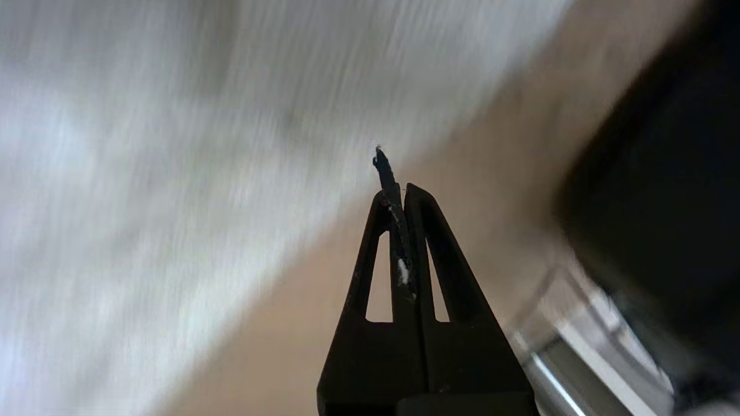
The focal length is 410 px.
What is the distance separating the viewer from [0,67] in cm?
11.5

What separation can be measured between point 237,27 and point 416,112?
110 millimetres

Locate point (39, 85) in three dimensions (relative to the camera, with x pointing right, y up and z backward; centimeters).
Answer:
(-10.1, 3.7, -12.3)

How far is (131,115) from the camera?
14.2cm

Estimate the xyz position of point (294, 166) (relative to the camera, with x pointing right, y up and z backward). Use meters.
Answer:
(-0.037, 0.020, -0.197)

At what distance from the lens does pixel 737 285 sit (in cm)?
28.4

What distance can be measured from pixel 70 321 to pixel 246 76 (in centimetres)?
14.8

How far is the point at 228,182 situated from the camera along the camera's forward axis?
0.184 m

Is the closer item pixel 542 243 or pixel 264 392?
pixel 264 392

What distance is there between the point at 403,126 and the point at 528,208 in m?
0.244

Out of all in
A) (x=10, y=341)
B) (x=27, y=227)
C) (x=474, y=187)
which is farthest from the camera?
(x=474, y=187)

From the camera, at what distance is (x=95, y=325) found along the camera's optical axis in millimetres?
202

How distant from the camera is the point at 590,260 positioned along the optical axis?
39.7 cm

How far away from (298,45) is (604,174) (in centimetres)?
31.5

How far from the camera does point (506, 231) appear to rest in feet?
1.383

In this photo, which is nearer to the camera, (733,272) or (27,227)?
(27,227)

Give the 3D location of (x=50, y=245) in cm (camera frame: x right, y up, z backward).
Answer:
(-12.7, -1.5, -15.9)

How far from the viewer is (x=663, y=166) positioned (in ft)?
1.035

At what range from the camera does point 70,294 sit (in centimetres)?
18.1

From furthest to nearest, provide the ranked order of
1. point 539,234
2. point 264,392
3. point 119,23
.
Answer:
point 539,234 → point 264,392 → point 119,23

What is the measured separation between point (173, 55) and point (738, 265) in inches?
14.54

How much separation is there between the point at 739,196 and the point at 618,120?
0.116m
